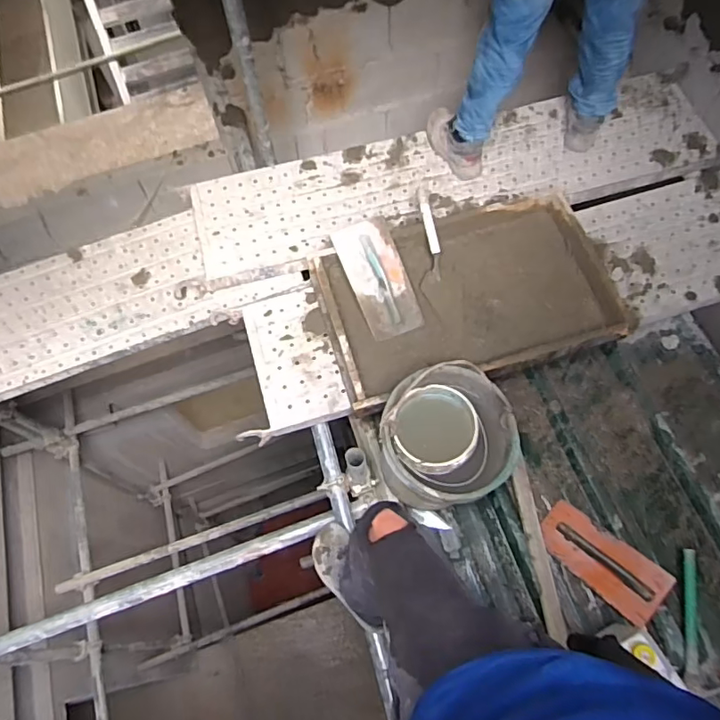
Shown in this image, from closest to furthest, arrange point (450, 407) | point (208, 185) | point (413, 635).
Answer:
point (413, 635) < point (450, 407) < point (208, 185)

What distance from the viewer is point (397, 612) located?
74.4cm

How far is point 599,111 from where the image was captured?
1650 millimetres

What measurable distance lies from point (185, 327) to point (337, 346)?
1.640ft

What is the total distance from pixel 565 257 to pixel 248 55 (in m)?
1.08

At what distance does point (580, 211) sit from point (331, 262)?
860mm

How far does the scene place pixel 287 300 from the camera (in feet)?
5.32

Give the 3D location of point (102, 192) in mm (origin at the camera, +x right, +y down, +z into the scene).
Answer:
(-1081, -700, 2261)

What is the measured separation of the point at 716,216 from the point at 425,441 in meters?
1.25

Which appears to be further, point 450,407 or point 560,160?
point 560,160

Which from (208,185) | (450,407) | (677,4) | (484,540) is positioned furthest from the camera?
(677,4)

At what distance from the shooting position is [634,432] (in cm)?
153.5

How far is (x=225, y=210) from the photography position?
1722 millimetres

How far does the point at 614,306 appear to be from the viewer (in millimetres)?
1510

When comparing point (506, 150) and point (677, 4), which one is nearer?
point (506, 150)

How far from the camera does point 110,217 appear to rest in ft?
7.49

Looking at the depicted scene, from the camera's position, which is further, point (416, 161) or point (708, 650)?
point (416, 161)

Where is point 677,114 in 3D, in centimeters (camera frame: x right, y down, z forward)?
(111.5, -86.2, 189.3)

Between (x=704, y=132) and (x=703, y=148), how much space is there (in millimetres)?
60

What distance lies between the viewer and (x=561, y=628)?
135.2cm

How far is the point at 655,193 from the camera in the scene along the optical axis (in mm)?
1762

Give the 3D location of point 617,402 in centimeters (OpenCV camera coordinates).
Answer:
(75.4, 12.4, 157.7)

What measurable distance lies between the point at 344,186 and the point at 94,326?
35.37 inches
